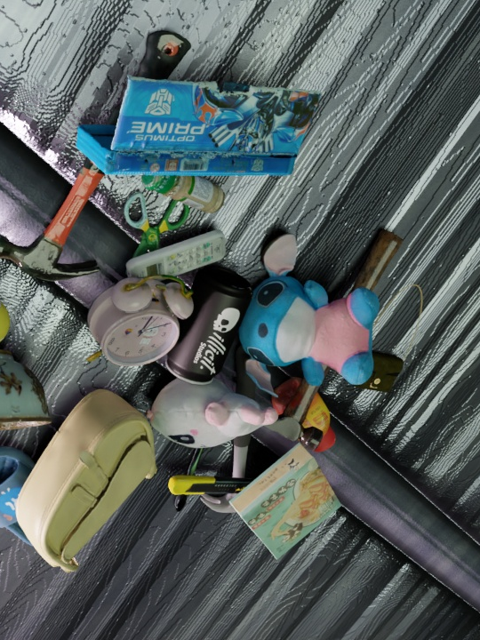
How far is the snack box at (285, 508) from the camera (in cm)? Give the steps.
Endpoints: (251, 530), (322, 471)
True span ≈ 14.7 cm
Span in pixels = √((322 − 251)² + (530 − 471)²) = 92 px
Focal length ≈ 820 px
Depth = focal length × true span ÷ span in pixels = 820 × 14.7 ÷ 92 = 131.0 cm
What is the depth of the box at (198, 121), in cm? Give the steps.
Endpoints: (79, 125), (309, 128)
True span ≈ 25.6 cm
Span in pixels = √((309 − 79)² + (128 − 125)²) = 230 px
Depth = focal length × true span ÷ span in pixels = 820 × 25.6 ÷ 230 = 91.3 cm
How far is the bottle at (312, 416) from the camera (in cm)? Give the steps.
Endpoints: (279, 385), (334, 443)
True span ≈ 12.4 cm
Span in pixels = √((334 − 279)² + (443 − 385)²) = 80 px
Depth = focal length × true span ÷ span in pixels = 820 × 12.4 ÷ 80 = 127.1 cm
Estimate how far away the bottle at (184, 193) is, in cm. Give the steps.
Endpoints: (143, 175), (222, 206)
True span ≈ 10.3 cm
Span in pixels = √((222 − 143)² + (206 − 175)²) = 85 px
Depth = focal length × true span ÷ span in pixels = 820 × 10.3 ÷ 85 = 99.4 cm
